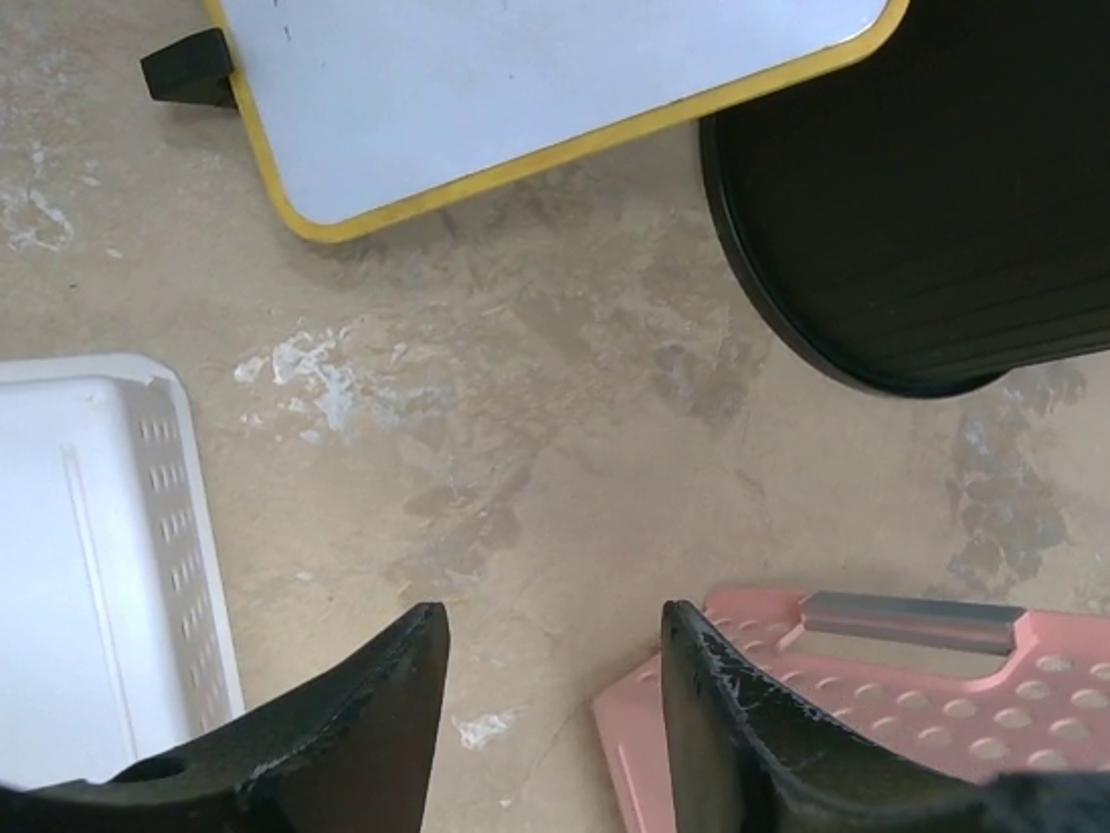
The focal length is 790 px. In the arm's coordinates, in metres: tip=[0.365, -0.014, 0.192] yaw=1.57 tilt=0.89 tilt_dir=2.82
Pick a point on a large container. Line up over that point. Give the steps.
Large container: pixel (85, 635)
Where the gripper would land: (407, 546)
Offset right in the image ≈ -0.094 m
Offset up in the image ≈ -0.014 m
Image right, in the arm's axes = (cos(yaw), sin(yaw)) = (cos(1.57), sin(1.57)) = (0.001, 1.000)
Image up, in the arm's axes = (-sin(yaw), cos(yaw)) = (-1.000, 0.001)
Move = offset right * image right + offset up * image up = -0.094 * (0.001, 1.000) + (-0.014) * (-1.000, 0.001) = (0.014, -0.094) m
Target = tip + move = (0.365, -0.014) + (0.014, -0.094) = (0.379, -0.108) m
Length of the move = sqrt(0.014^2 + (-0.094)^2) = 0.095 m
Lined up already (within 0.02 m)? 0.095 >= 0.02, so no
